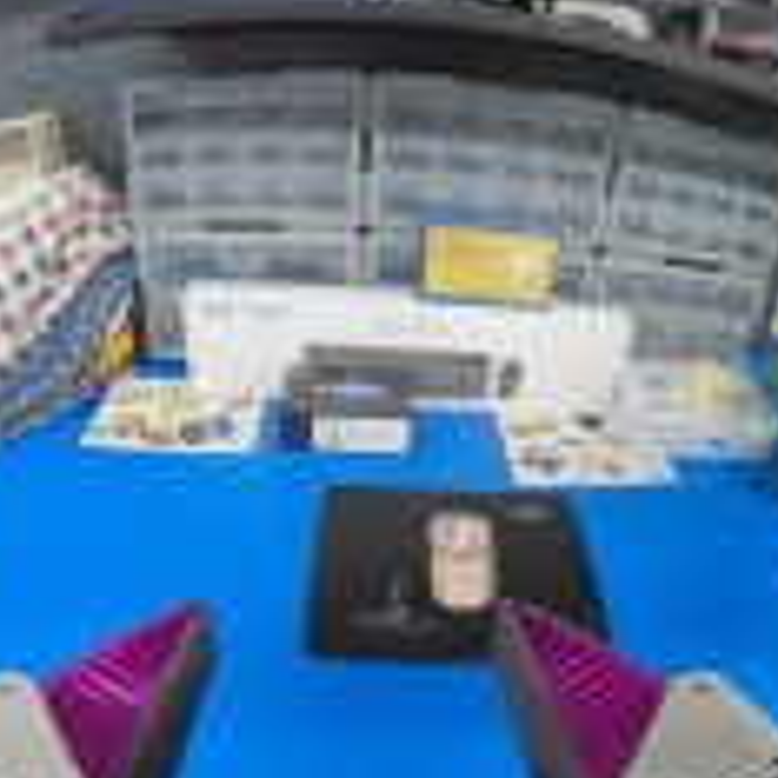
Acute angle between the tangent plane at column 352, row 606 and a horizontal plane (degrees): 0
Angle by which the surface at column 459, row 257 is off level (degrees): 90
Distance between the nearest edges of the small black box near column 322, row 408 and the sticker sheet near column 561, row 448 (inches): 4.6
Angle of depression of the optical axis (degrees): 33
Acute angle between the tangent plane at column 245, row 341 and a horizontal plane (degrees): 90
